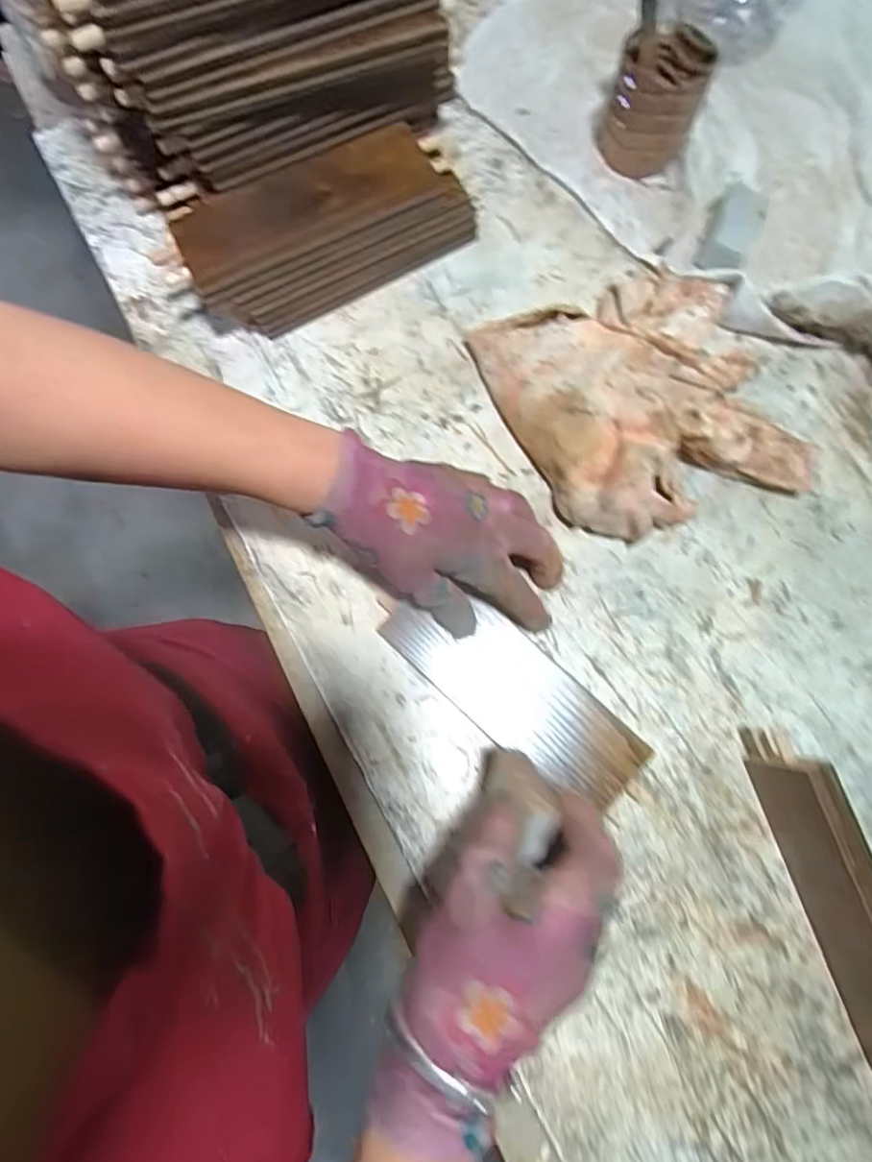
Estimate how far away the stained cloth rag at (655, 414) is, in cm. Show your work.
Opposite edges: (518, 443), (753, 361)
Real span ≈ 17.5 cm
Span in pixels = sqrt((753 - 518)^2 + (443 - 361)^2) = 249 px
Focal length ≈ 560 px
Depth = focal length * real span / span in pixels = 560 * 17.5 / 249 = 39.4 cm
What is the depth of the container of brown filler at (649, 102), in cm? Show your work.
Opposite edges: (682, 24), (625, 177)
Real span ≈ 12.5 cm
Span in pixels = sqrt((682 - 625)^2 + (177 - 24)^2) = 163 px
Depth = focal length * real span / span in pixels = 560 * 12.5 / 163 = 42.9 cm
